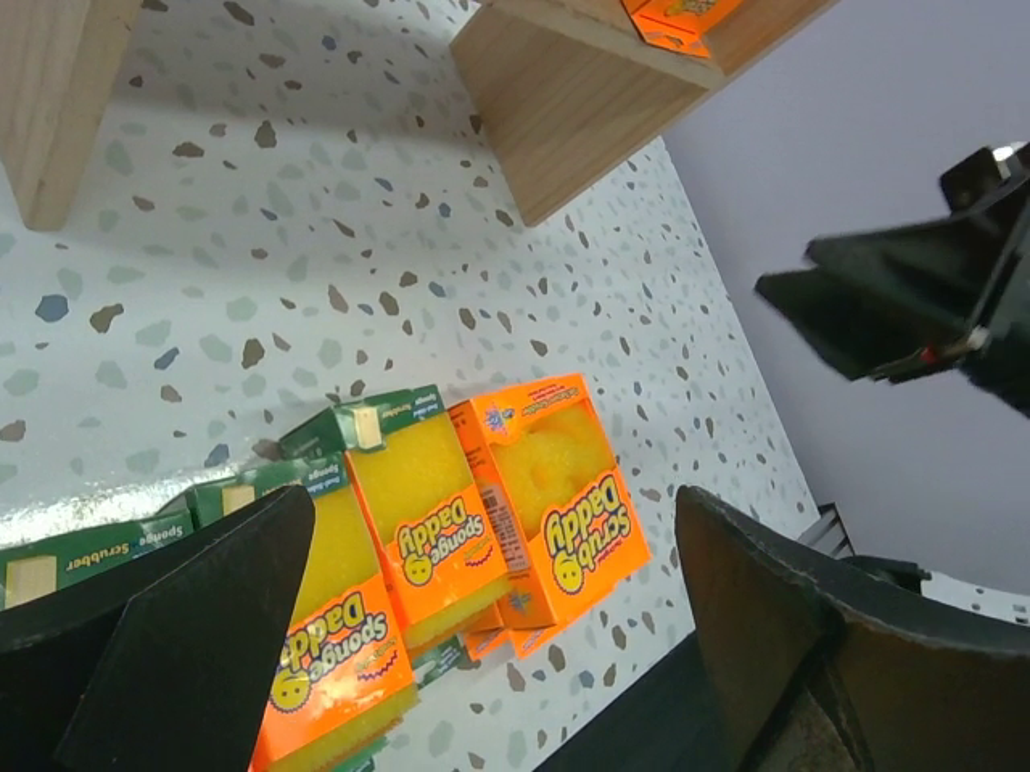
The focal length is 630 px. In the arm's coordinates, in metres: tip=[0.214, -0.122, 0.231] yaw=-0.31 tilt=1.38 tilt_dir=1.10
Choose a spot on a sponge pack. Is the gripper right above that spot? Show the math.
Sponge pack: pixel (441, 558)
Going straight down, the gripper lands at: (197, 605)
Error right in the picture ≈ 0.095 m
Error up in the picture ≈ 0.025 m
Picture right, in the arm's axes = (cos(yaw), sin(yaw)) = (cos(-0.31), sin(-0.31)) = (0.952, -0.305)
Picture up, in the arm's axes = (-sin(yaw), cos(yaw)) = (0.305, 0.952)
Move = error right × picture right + error up × picture up = 0.095 × (0.952, -0.305) + 0.025 × (0.305, 0.952) = (0.098, -0.005) m
Goal = tip + move = (0.214, -0.122) + (0.098, -0.005) = (0.312, -0.127) m
Length of the move = √(0.098² + (-0.005)²) = 0.098 m
Lined up (within 0.02 m)? 0.098 ≥ 0.02, so no
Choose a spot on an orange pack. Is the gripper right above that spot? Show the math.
Orange pack: pixel (541, 459)
Going straight down, the gripper lands at: (197, 605)
Error right in the picture ≈ 0.151 m
Error up in the picture ≈ 0.089 m
Picture right, in the arm's axes = (cos(yaw), sin(yaw)) = (cos(-0.31), sin(-0.31)) = (0.952, -0.305)
Picture up, in the arm's axes = (-sin(yaw), cos(yaw)) = (0.305, 0.952)
Move = error right × picture right + error up × picture up = 0.151 × (0.952, -0.305) + 0.089 × (0.305, 0.952) = (0.171, 0.039) m
Goal = tip + move = (0.214, -0.122) + (0.171, 0.039) = (0.385, -0.083) m
Length of the move = √(0.171² + 0.039²) = 0.175 m
Lined up (within 0.02 m)? 0.175 ≥ 0.02, so no
